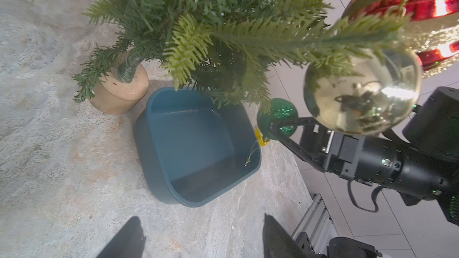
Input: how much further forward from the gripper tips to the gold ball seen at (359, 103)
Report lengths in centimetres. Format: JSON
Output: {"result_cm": 3}
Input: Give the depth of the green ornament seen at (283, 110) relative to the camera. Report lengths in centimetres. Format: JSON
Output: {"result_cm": 29}
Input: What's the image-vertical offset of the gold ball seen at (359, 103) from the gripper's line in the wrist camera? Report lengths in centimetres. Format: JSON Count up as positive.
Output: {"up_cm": 4}
